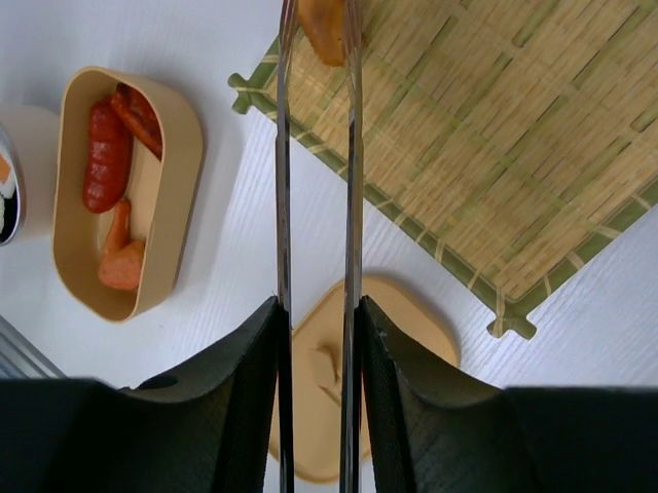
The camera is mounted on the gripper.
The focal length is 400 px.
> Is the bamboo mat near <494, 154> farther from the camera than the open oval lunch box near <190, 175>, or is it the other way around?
The open oval lunch box
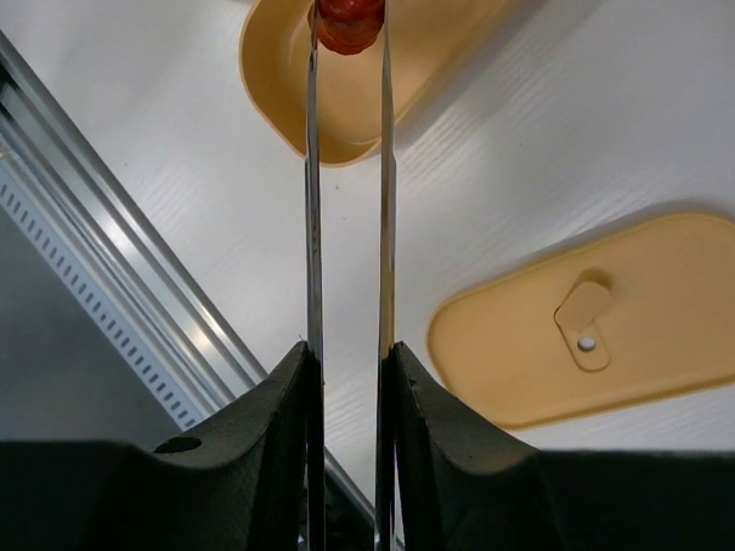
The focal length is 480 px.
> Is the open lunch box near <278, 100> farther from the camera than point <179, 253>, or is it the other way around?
Point <179, 253>
